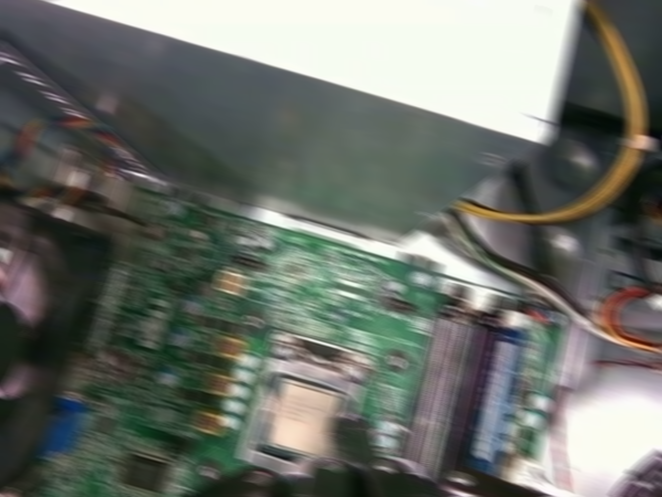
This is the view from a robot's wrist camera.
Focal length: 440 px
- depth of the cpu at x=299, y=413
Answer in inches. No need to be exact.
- 8 inches
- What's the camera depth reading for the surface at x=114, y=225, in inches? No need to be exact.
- 8 inches
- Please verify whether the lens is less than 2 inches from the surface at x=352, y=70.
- no
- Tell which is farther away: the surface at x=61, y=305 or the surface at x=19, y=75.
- the surface at x=61, y=305
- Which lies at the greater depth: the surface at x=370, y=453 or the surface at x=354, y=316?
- the surface at x=354, y=316
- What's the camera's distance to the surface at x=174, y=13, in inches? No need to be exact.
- 3 inches
